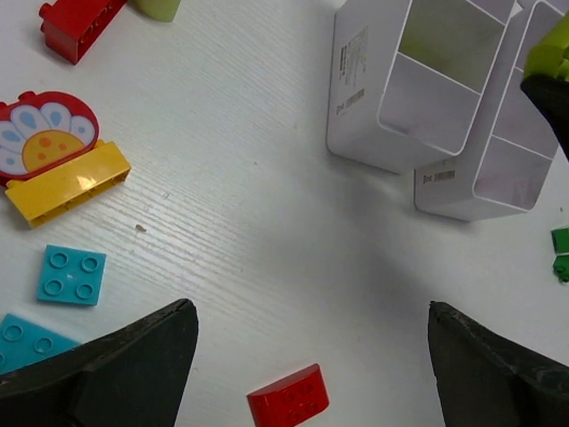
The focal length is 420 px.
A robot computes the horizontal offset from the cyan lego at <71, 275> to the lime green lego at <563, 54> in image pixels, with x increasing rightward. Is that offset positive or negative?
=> positive
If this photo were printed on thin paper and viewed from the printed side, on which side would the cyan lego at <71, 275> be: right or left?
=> left
